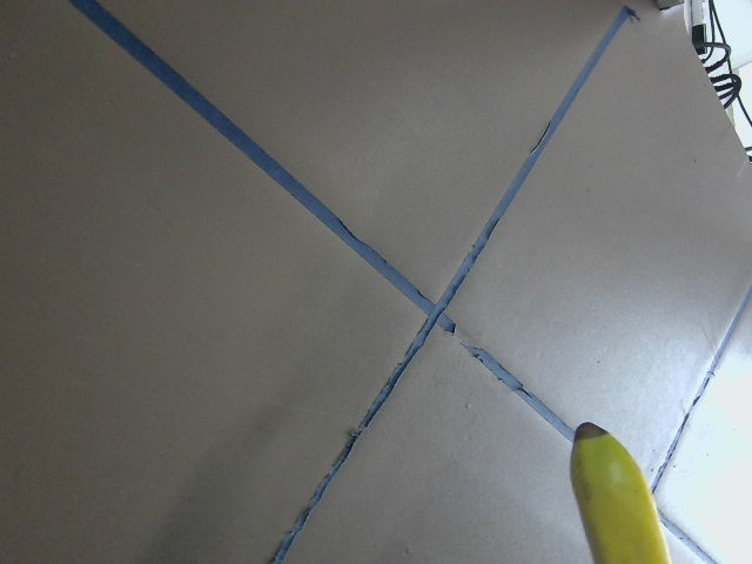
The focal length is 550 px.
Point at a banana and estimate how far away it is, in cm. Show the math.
Position in the image: (612, 492)
Edge pixels: (578, 506), (648, 487)
Span in pixels = sqrt((648 - 578)^2 + (506 - 487)^2) = 73 px
Actual span ≈ 3.1 cm
Depth = focal length * actual span / span in pixels = 550 * 3.1 / 73 = 23.4 cm
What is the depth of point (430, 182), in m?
0.41
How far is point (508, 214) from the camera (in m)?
0.46
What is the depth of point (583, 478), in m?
0.24
